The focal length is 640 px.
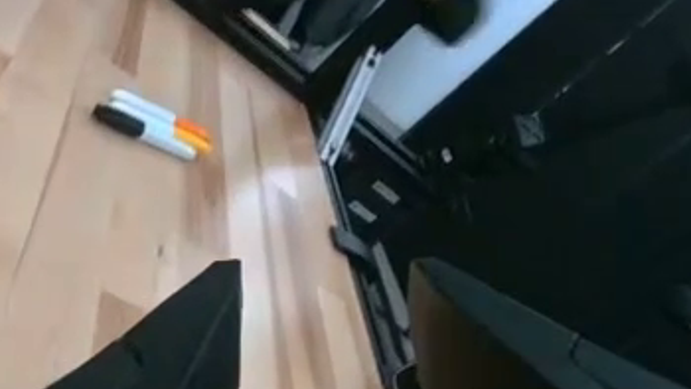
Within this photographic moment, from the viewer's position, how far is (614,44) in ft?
8.826

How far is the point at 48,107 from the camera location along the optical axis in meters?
0.372

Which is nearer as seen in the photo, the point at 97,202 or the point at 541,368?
the point at 541,368

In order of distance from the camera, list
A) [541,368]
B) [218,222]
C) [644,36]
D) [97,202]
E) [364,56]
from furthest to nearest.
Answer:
[644,36] → [364,56] → [218,222] → [97,202] → [541,368]

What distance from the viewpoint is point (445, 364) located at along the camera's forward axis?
0.302ft

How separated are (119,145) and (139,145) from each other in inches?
0.76

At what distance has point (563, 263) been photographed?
241.8 cm

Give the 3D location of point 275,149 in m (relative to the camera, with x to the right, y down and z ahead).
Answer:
(-0.069, -0.044, 0.616)

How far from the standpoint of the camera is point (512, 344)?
7.6 centimetres

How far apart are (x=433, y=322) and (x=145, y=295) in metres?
0.268

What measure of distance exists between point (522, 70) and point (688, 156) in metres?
0.903

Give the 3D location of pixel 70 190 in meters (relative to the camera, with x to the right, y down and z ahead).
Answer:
(-0.152, -0.002, 0.338)

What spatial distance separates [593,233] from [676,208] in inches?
10.86

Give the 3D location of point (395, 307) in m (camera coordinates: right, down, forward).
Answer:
(0.041, 0.096, 0.557)

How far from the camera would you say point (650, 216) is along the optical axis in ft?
7.525

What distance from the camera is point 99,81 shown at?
438mm

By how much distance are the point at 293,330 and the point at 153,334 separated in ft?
1.178

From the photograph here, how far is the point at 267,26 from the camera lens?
811 mm

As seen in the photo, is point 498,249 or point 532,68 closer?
point 498,249

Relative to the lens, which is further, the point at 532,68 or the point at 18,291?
the point at 532,68

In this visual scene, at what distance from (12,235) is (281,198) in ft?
0.921

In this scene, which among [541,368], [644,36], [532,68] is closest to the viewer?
[541,368]

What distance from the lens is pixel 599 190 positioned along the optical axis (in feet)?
8.078
